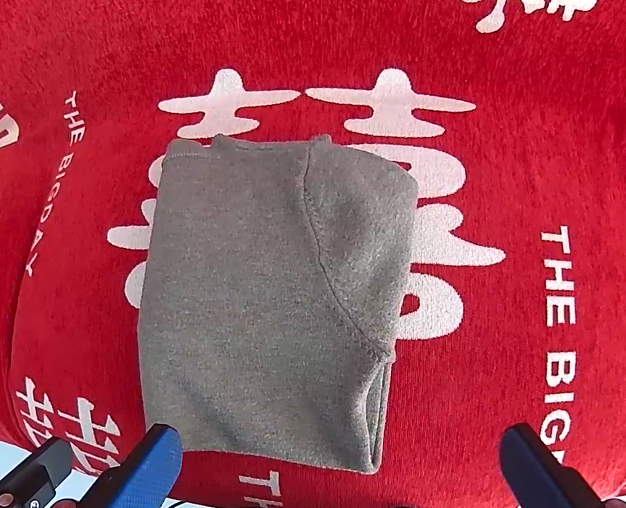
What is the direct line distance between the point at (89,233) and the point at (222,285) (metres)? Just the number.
0.224
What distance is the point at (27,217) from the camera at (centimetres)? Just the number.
44.6
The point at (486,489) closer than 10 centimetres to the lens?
No.
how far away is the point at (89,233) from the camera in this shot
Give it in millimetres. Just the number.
391
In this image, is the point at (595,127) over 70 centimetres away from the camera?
No.
